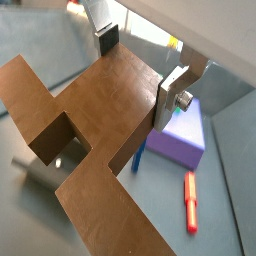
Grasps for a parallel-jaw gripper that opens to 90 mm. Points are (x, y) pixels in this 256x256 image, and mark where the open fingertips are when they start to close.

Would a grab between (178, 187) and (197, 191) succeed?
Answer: Yes

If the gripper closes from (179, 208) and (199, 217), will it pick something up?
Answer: Yes

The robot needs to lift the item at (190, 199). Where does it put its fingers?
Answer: [[178, 198], [200, 207]]

